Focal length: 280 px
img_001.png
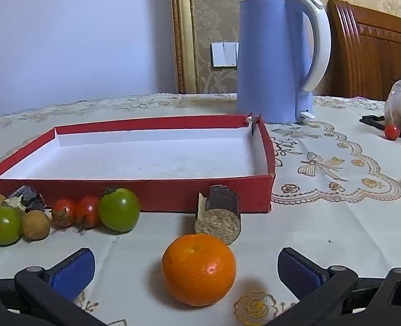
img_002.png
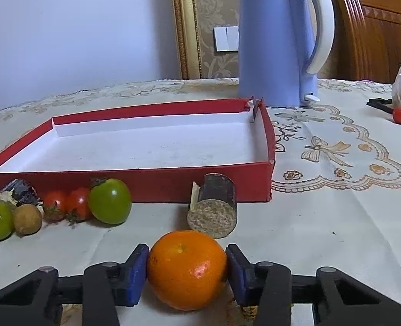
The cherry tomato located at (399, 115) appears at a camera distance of 36.9 cm.
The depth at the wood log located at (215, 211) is 18.2 cm.
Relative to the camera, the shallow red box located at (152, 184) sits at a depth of 22.3 cm.
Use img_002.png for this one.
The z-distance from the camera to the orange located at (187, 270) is 11.5 cm.
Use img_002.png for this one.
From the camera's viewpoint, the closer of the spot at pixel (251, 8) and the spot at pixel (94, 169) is the spot at pixel (94, 169).
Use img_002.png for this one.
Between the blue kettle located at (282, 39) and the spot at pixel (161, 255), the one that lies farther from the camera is the blue kettle located at (282, 39).
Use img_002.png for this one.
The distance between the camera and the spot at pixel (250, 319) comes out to 12.7 cm.
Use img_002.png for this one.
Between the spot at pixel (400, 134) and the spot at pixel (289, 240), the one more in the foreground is the spot at pixel (289, 240).
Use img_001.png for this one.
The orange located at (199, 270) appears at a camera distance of 14.5 cm.
